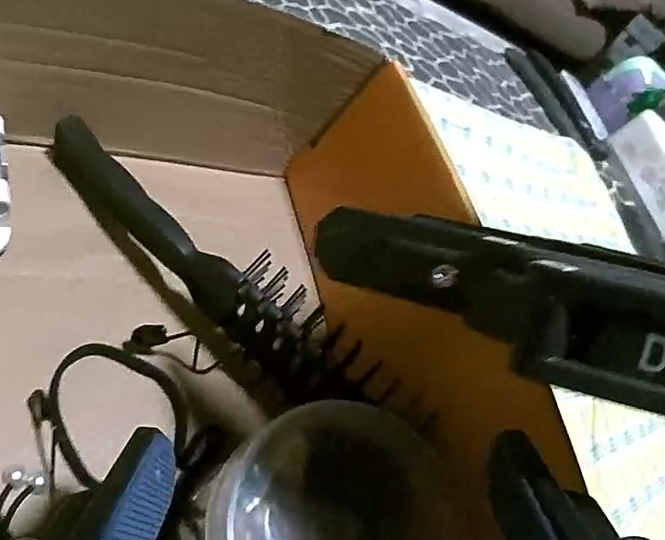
Prompt: Is the surface at (55, 382) nearer to the point the photo was taken from than the surface at (635, 360)? (yes/no)
Response: No

Prompt: Is the surface at (512, 92) nearer to the point the photo was taken from than the surface at (310, 298)? (yes/no)
Response: No

Prompt: Is the surface at (442, 374) nearer to the point the photo was taken from than the surface at (202, 183)? (yes/no)
Response: Yes

Prompt: Need depth of the surface at (618, 42) from the camera. [cm]
Response: 187 cm

Prompt: What is the Euclidean distance between the surface at (310, 298) and the surface at (618, 42) in cm?
Response: 214 cm

Prompt: How far is the surface at (55, 382) from the surface at (202, 183) in cm?
Response: 13 cm

